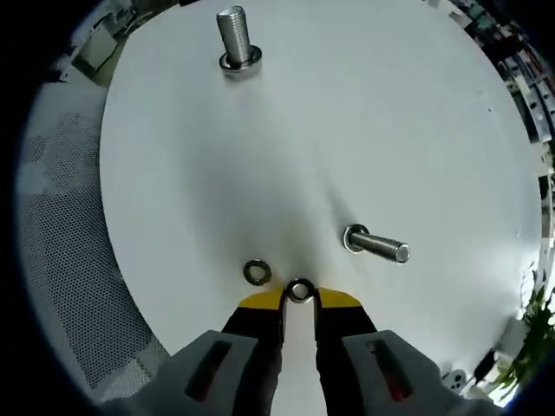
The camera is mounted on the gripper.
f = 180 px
How far is the point at (439, 177) from me, looking through this camera, in mm? Roughly is fine. Digits only.
Answer:
128
How far away does the point at (413, 231) sit from the point where this was shot, in mm? Roughly is fine. Digits only.
Answer:
125
How far is the point at (355, 295) from where the picture was taken, in mm? Roughly is fine. Digits only.
Answer:
122
how about the point at (395, 320), is it farther than 60mm from the camera
Answer:
yes
Depth estimate for the point at (150, 261), please. Measure in mm. Roughly is fine. Digits only.
Answer:
114
